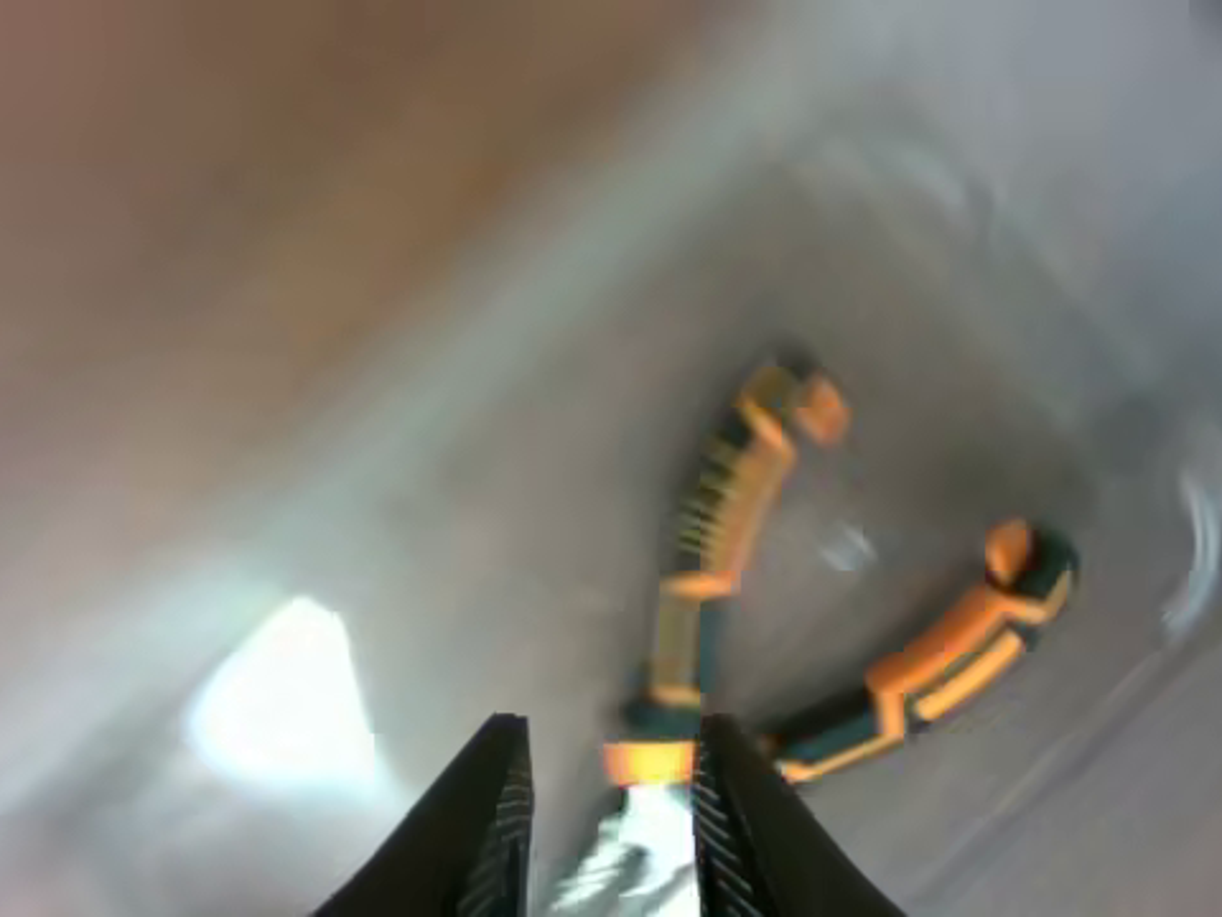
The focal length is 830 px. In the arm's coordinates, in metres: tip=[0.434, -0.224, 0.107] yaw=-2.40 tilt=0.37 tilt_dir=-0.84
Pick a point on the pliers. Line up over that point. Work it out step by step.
Pliers: pixel (742, 508)
Spot straight below the gripper: (611, 562)
Gap right in the picture ~ 0.032 m
Gap up in the picture ~ 0.014 m
Picture right, in the arm's axes = (cos(yaw), sin(yaw)) = (cos(-2.40), sin(-2.40)) = (-0.737, -0.675)
Picture up, in the arm's axes = (-sin(yaw), cos(yaw)) = (0.675, -0.737)
Move = gap right * picture right + gap up * picture up = 0.032 * (-0.737, -0.675) + 0.014 * (0.675, -0.737) = (-0.014, -0.032) m
Target = tip + move = (0.434, -0.224) + (-0.014, -0.032) = (0.420, -0.256) m
Distance to move = sqrt((-0.014)**2 + (-0.032)**2) = 0.035 m
Lined up before moving (within 0.02 m)? 0.035 >= 0.02, so no
